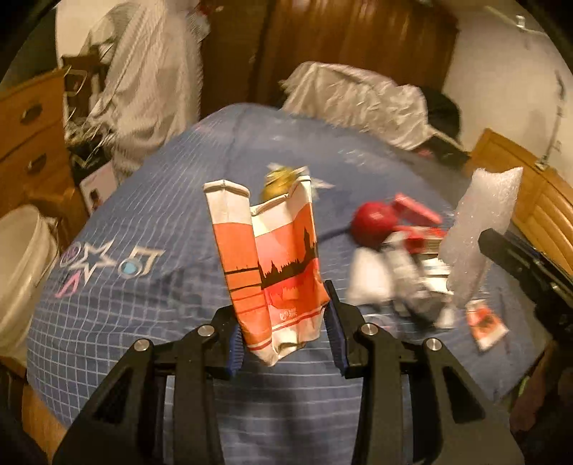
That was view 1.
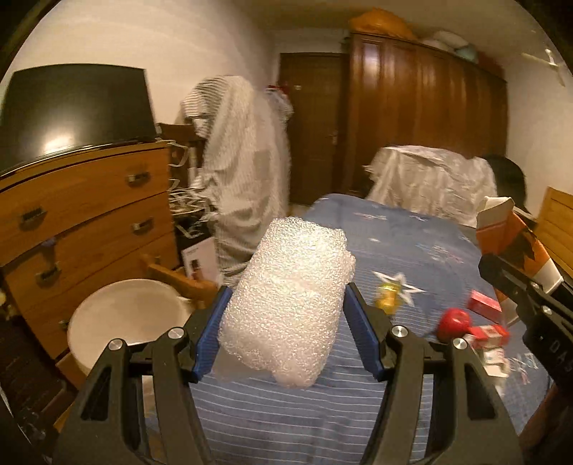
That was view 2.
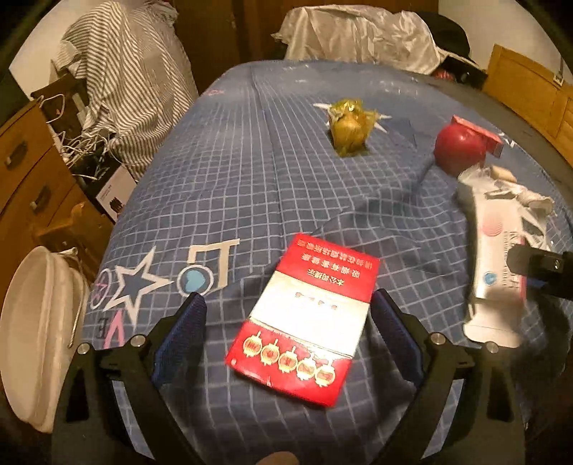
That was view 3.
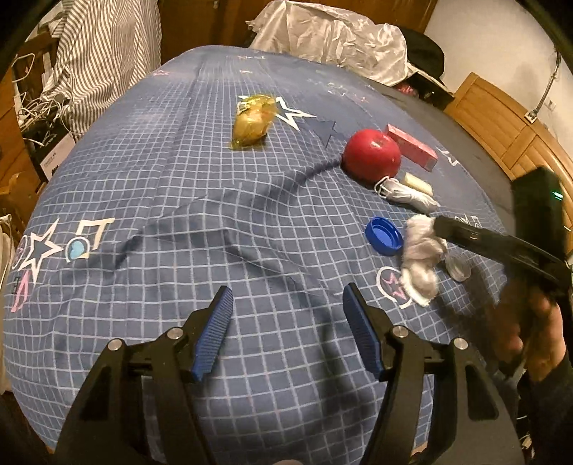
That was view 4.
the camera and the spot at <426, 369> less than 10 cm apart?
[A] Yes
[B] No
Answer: A
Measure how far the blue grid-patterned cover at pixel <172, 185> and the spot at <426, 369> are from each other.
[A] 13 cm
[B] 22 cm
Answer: B
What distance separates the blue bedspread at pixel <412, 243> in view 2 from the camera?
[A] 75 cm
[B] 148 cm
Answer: A
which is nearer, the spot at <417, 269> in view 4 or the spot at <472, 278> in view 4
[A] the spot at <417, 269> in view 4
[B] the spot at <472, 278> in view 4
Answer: A
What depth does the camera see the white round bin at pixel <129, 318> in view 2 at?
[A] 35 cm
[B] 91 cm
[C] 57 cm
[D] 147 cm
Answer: A
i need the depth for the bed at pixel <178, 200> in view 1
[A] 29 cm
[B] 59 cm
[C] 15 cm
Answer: A
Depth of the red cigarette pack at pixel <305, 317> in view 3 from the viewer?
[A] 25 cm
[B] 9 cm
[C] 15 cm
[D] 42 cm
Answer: B
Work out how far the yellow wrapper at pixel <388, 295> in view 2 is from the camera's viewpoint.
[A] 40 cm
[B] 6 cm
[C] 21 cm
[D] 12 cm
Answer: A
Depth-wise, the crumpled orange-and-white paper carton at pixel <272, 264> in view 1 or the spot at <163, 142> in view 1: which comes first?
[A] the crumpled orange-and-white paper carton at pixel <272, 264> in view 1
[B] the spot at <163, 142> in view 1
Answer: A
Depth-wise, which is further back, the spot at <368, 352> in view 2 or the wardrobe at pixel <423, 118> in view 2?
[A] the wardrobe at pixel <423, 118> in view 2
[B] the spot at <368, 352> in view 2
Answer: A
